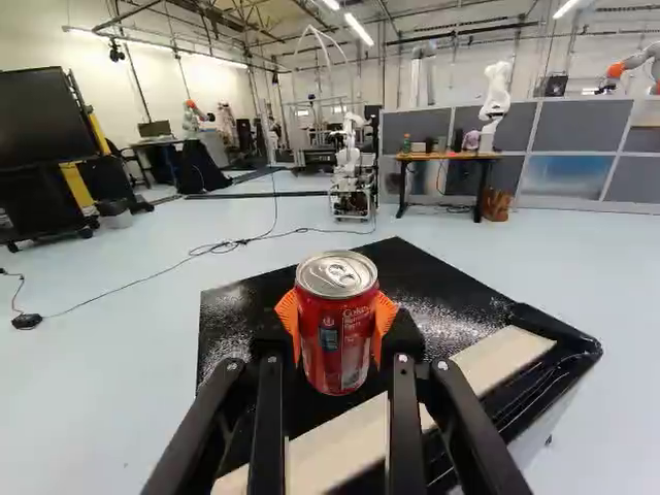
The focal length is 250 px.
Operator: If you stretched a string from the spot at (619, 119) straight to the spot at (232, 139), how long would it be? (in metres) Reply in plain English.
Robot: Close to 8.02 meters.
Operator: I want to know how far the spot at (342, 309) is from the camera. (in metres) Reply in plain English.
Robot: Depth: 0.15 meters.
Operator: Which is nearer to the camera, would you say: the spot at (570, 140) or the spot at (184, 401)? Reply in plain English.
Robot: Pretty sure it's the spot at (184, 401).
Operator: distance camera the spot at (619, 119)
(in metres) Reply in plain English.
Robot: Approximately 2.45 meters.
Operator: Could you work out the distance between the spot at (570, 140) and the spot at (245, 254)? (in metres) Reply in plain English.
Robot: 3.72 meters or so.
